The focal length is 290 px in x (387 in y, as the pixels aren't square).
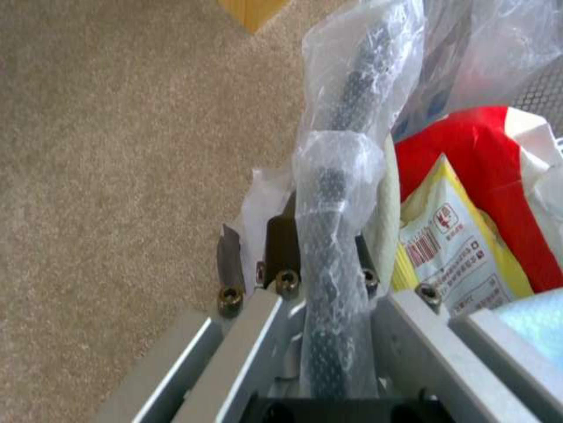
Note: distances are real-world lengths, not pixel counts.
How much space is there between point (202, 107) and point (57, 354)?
0.299 metres

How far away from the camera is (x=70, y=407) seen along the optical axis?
29.7 cm

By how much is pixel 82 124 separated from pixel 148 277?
20.1 centimetres

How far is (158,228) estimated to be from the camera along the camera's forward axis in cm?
37.4

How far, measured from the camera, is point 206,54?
0.478 meters

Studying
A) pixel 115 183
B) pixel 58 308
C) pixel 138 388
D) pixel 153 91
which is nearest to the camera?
pixel 138 388

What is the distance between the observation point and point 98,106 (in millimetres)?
417

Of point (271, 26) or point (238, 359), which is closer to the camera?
point (238, 359)

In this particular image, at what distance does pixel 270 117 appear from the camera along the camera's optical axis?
459 mm

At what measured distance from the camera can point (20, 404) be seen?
0.292m

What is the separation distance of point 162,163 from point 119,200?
66 millimetres

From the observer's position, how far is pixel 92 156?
392mm

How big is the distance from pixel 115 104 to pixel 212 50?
165 mm

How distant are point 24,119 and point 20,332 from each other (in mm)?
224

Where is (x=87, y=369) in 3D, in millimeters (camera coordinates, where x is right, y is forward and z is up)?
(-212, 311, -127)

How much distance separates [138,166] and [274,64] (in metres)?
0.257

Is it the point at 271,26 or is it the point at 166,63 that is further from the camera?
the point at 271,26

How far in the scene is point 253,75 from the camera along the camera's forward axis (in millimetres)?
481

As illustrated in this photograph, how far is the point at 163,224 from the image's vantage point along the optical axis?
14.82 inches

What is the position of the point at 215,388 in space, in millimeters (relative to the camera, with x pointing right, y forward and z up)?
(-15, 66, -30)

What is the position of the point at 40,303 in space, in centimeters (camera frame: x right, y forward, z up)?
(-27.4, 32.4, -7.7)

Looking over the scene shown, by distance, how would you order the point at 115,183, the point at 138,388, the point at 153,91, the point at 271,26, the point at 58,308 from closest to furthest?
1. the point at 138,388
2. the point at 58,308
3. the point at 115,183
4. the point at 153,91
5. the point at 271,26

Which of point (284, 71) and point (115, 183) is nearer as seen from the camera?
point (115, 183)
